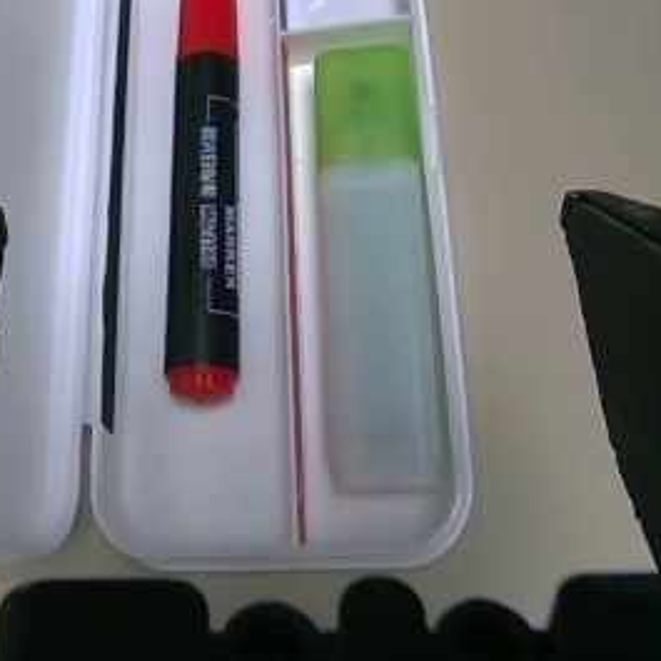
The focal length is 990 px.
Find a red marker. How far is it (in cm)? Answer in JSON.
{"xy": [200, 295], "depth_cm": 24.4}
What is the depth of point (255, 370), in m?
0.24
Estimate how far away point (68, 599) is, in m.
0.07
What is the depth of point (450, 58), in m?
0.27
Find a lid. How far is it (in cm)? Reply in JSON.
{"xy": [367, 120], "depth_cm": 25.3}
